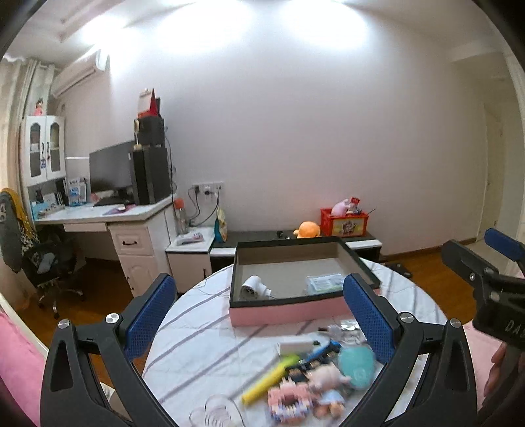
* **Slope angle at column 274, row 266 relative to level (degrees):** 3
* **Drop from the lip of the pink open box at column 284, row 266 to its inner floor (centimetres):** 5.1
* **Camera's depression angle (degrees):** 18
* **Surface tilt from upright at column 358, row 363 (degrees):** 85
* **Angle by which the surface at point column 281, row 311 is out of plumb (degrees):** 4
